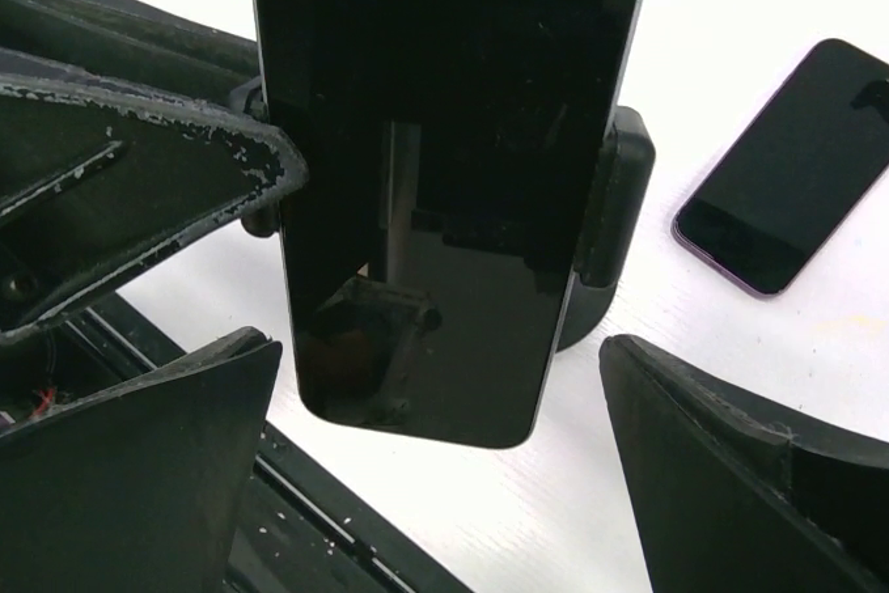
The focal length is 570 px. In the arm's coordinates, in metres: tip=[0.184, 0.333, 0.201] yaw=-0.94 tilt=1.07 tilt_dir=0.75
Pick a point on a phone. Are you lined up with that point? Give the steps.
Phone: pixel (849, 109)
Where the gripper would land if it went straight down: (436, 345)
Gap right in the picture ≈ 0.194 m
Gap up in the picture ≈ 0.142 m
Picture right, in the arm's axes = (cos(yaw), sin(yaw)) = (cos(-0.94), sin(-0.94)) = (0.590, -0.808)
Picture up, in the arm's axes = (-sin(yaw), cos(yaw)) = (0.808, 0.590)
Move = gap right × picture right + gap up × picture up = 0.194 × (0.590, -0.808) + 0.142 × (0.808, 0.590) = (0.229, -0.073) m
Target = tip + move = (0.184, 0.333) + (0.229, -0.073) = (0.413, 0.260) m
Length of the move = √(0.229² + (-0.073)²) = 0.240 m
Lined up (within 0.02 m)? 0.240 ≥ 0.02, so no
